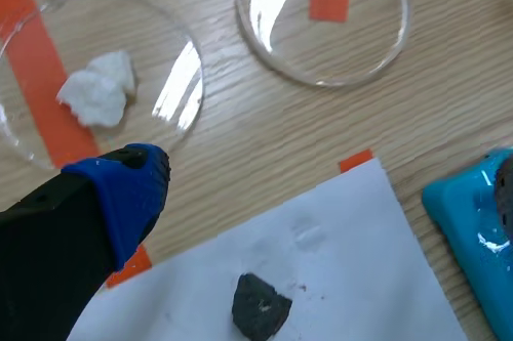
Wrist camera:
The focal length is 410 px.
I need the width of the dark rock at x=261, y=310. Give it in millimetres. Something like 24 millimetres.
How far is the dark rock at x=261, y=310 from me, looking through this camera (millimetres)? 166 millimetres, roughly.
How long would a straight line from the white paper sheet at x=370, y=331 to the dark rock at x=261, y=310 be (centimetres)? Around 6 centimetres, point to point.
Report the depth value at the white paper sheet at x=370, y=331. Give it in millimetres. Approximately 190 millimetres.
